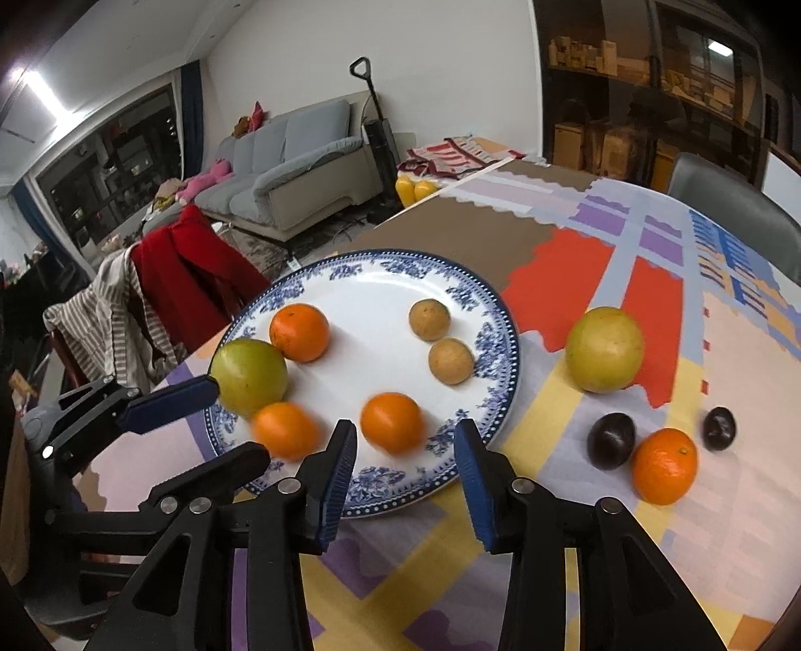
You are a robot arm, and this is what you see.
(1) Which way, left or right in the camera view, would the small brown fruit seen at column 449, row 355 need to slide to close the horizontal gap with the large yellow-green fruit seen at column 605, row 349?
Solution: right
(2) After rotating the image 180 degrees, does the larger orange seen at column 657, row 457 appear to the left of the small brown fruit seen at column 449, row 355?
Solution: yes
(3) Say the large yellow-green fruit seen at column 605, row 349 is blown rightward. Does it drift toward the edge or the middle of the image?
Solution: the edge
(4) Imagine walking toward the camera from a point far beyond both objects along its line of sight. Which would you reach second, the small brown fruit seen at column 449, row 355 or the larger orange seen at column 657, row 457?
Solution: the larger orange
